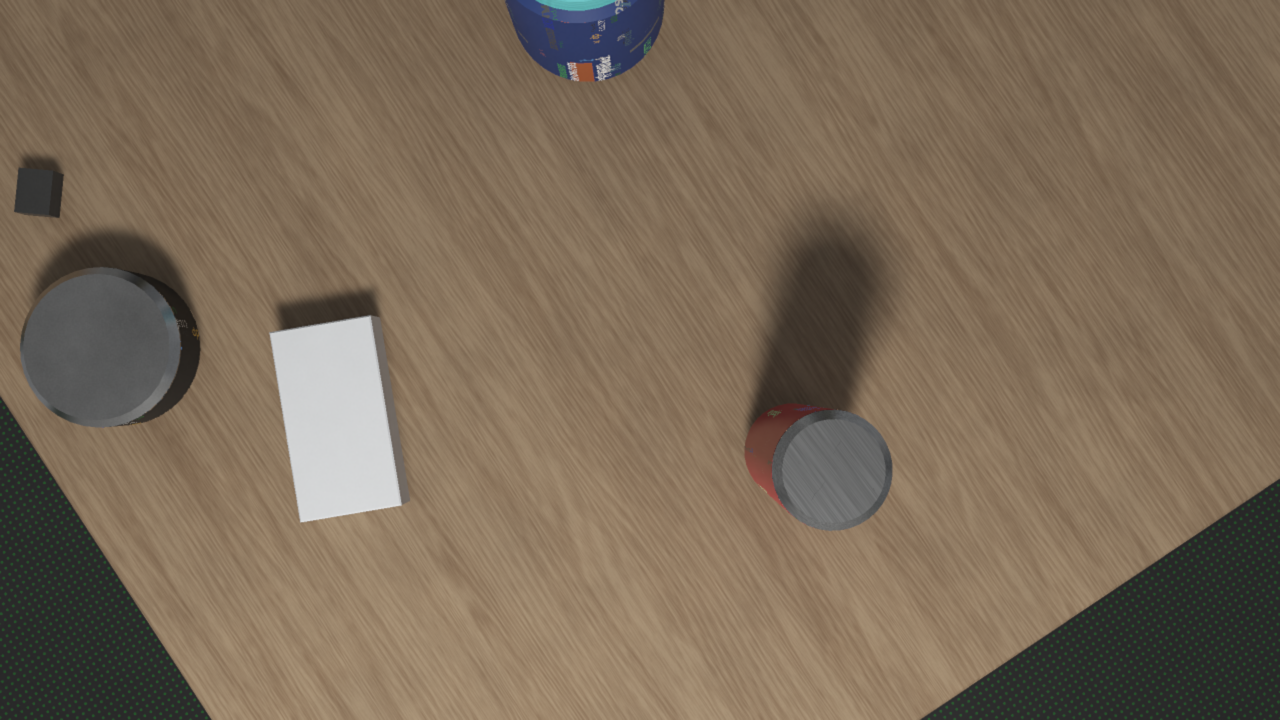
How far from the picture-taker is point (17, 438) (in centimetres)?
143.5

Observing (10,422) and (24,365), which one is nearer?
(24,365)

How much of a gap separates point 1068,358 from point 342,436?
1.316 feet

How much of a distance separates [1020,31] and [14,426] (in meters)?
1.351

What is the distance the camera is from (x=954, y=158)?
0.611m

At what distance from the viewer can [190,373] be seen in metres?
0.596

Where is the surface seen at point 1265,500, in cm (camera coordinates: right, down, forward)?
(82.1, 18.4, 143.3)

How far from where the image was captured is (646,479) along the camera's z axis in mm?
607

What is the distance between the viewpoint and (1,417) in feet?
4.709

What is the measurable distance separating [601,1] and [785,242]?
18.1 centimetres

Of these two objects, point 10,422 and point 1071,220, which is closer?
point 1071,220

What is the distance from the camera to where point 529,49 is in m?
0.589

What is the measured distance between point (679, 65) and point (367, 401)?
0.831 feet

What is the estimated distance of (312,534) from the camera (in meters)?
0.607

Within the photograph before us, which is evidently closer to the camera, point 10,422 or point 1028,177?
point 1028,177

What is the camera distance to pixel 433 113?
2.006 feet

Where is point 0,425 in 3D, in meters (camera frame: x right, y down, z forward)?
(-0.841, 0.086, 1.435)
